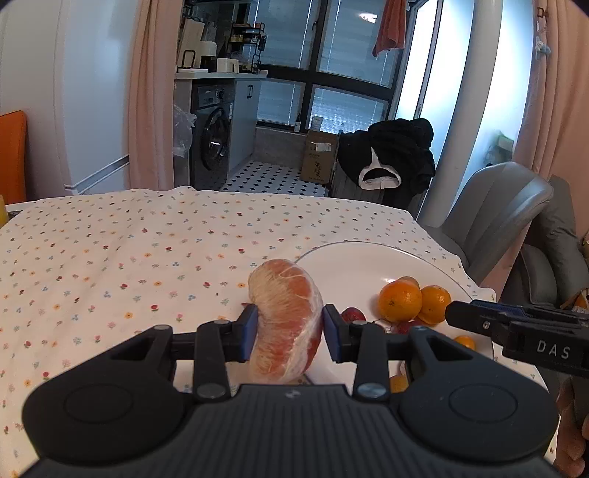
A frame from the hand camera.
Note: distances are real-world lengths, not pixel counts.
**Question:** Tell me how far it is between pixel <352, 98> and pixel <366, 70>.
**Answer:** approximately 0.3 m

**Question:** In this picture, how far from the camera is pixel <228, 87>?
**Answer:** approximately 1.6 m

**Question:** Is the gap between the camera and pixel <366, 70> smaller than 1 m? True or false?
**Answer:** false

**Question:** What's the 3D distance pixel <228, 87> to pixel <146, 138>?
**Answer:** approximately 1.0 m

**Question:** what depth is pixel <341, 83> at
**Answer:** approximately 2.2 m

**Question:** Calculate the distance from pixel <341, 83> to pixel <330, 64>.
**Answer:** approximately 0.2 m

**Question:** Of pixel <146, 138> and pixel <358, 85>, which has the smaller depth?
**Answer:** pixel <146, 138>

